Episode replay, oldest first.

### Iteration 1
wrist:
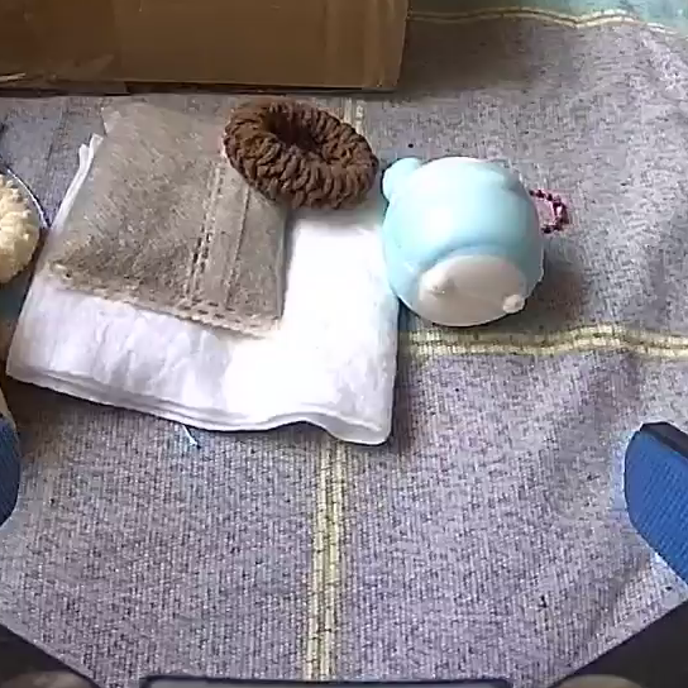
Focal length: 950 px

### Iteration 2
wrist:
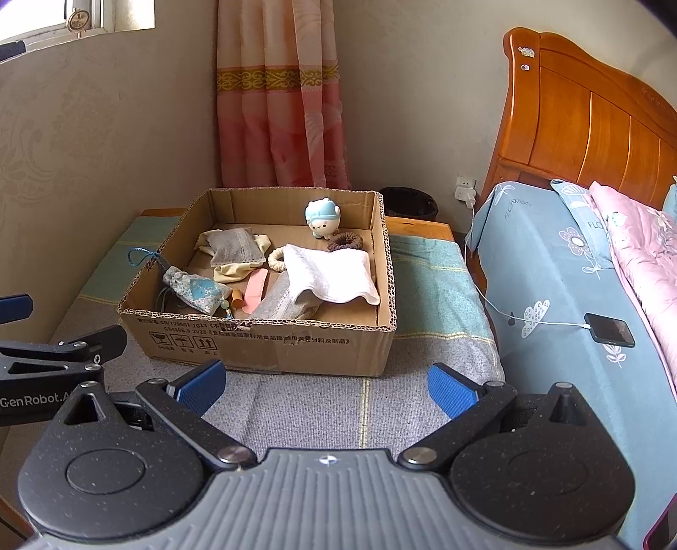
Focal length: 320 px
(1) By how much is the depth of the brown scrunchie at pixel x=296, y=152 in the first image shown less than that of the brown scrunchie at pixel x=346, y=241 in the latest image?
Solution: 13.7 cm.
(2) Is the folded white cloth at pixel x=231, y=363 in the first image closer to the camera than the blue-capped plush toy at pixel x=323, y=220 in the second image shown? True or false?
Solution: True.
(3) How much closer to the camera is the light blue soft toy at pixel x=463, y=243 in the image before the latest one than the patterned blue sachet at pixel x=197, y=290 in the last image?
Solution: 7.2 cm.
